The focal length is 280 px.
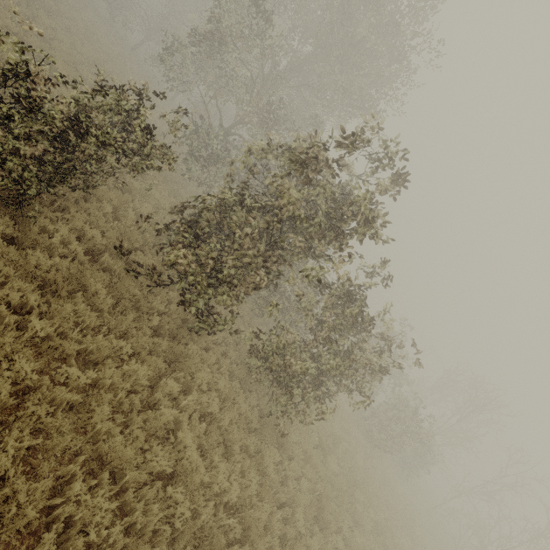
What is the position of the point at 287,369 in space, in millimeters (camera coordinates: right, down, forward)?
(334, 2626, 7777)

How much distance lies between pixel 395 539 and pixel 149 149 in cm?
1847

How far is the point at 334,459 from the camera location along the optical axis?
12.6 m

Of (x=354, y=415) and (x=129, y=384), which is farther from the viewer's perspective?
(x=354, y=415)

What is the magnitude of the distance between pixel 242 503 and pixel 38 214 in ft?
26.3

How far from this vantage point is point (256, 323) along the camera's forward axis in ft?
46.1

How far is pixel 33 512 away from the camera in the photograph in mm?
3283

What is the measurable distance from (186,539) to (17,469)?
3260 millimetres

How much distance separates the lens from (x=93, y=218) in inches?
313

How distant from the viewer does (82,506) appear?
152 inches

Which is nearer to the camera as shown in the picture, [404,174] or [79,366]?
[79,366]

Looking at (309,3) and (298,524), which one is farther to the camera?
(309,3)

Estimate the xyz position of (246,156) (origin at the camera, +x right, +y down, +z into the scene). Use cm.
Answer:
(-74, -304, 717)

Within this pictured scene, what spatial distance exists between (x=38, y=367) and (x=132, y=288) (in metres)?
2.74

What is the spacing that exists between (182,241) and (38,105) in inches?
130

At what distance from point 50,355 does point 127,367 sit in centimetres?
130

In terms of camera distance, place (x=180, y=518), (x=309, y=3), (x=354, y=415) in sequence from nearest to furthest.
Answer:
(x=180, y=518) → (x=309, y=3) → (x=354, y=415)

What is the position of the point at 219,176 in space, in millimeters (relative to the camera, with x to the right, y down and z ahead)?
(-3245, -5706, 16167)

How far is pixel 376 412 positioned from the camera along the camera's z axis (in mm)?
20589

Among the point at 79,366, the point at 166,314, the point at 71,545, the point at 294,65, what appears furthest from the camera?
the point at 294,65

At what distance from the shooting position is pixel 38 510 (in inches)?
133

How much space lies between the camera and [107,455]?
15.8 feet

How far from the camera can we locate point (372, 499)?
13.5 metres
